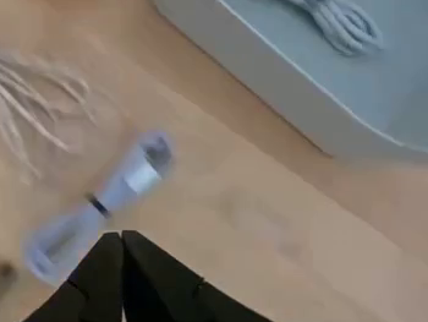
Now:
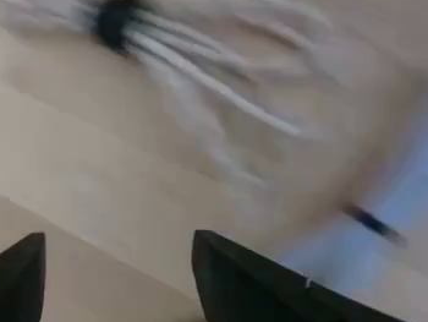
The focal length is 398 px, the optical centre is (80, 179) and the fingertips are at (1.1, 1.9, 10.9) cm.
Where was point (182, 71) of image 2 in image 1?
[6, 99]
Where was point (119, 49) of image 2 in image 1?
out of view
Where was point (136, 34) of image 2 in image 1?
out of view
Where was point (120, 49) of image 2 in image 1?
out of view
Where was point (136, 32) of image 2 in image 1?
out of view
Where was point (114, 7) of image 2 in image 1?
out of view
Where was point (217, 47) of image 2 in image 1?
[30, 89]
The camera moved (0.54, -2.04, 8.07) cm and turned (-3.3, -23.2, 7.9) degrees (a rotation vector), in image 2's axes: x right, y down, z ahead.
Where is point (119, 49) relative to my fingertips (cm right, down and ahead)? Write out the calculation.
Match in image 1: out of view, so can't triangulate
Depth: about 15.0 cm
Right of the camera = (x - centre x) * depth / focal length = (119 - 80) * 15.0 / 398 = 1.5 cm
Down from the camera = (y - centre y) * depth / focal length = (49 - 179) * 15.0 / 398 = -4.9 cm
From the fingertips = (right, down, depth) - fingertips = (1.5, -4.9, 15.0) - (1.1, 1.9, 10.9) = (0.4, -6.8, 4.1) cm
If I closed now, would that point be between the fingertips? no
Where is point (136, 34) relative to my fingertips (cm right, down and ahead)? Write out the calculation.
Match in image 1: out of view, so can't triangulate
Depth: about 14.7 cm
Right of the camera = (x - centre x) * depth / focal length = (136 - 80) * 14.7 / 398 = 2.1 cm
Down from the camera = (y - centre y) * depth / focal length = (34 - 179) * 14.7 / 398 = -5.4 cm
From the fingertips = (right, down, depth) - fingertips = (2.1, -5.4, 14.7) - (1.1, 1.9, 10.9) = (1.0, -7.3, 3.8) cm
If I closed now, would that point be between the fingertips? no
